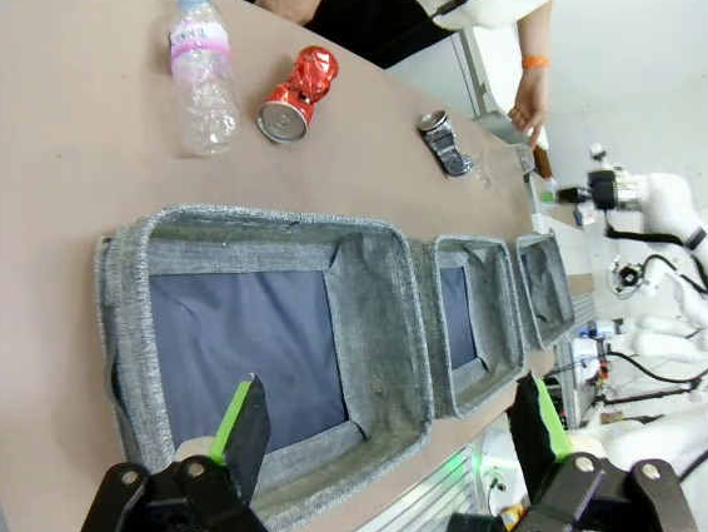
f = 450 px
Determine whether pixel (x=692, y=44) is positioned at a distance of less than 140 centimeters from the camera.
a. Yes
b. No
b
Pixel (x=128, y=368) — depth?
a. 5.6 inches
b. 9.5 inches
b
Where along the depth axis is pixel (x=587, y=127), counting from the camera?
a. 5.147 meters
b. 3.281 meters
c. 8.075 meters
b
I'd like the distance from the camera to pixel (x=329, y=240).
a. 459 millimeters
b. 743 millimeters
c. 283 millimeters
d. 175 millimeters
a
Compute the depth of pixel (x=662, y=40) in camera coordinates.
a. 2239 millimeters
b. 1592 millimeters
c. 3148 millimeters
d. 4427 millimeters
a
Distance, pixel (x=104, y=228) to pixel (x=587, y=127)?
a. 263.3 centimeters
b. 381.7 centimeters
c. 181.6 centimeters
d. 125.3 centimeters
b
